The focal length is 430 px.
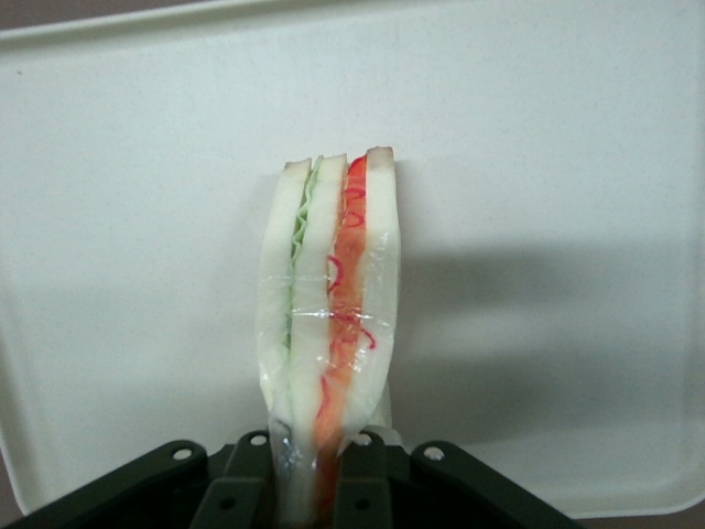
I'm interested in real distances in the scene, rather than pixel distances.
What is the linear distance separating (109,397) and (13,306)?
0.069 metres

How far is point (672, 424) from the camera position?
21.6cm

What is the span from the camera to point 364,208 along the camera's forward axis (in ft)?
0.513

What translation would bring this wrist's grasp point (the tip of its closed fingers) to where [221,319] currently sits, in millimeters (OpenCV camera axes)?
(-56, -27, 56)

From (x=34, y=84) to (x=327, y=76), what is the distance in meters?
0.139

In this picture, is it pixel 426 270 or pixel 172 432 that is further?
pixel 172 432

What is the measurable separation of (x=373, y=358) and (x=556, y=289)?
12.0 cm

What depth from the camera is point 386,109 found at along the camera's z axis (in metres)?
0.195

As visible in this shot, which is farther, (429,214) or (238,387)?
(238,387)

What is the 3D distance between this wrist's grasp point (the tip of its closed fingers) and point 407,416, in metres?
0.075

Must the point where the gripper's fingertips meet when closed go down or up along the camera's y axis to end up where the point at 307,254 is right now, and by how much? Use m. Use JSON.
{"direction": "up", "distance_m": 0.058}

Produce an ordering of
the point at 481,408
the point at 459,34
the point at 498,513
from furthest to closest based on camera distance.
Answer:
the point at 481,408 → the point at 459,34 → the point at 498,513

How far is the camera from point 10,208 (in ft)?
0.702

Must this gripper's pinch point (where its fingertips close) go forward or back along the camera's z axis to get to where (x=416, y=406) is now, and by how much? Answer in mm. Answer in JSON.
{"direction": "forward", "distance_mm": 58}

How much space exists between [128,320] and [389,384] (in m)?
0.140

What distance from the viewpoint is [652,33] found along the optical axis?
182mm

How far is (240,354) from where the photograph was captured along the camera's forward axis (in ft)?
0.730

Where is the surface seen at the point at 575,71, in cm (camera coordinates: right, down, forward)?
(9.7, -8.8, 18.7)

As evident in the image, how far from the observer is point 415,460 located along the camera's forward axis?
113 mm

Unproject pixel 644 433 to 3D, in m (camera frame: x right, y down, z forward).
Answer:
(0.148, 0.084, 0.217)

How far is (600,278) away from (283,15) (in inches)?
7.50

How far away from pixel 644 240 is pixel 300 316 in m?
0.168

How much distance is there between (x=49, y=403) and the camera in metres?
0.235

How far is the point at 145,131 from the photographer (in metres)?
0.203

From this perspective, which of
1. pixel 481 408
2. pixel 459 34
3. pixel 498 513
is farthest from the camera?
pixel 481 408

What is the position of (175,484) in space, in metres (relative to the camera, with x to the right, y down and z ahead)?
(-0.044, 0.052, 0.103)

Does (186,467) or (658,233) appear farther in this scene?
(658,233)
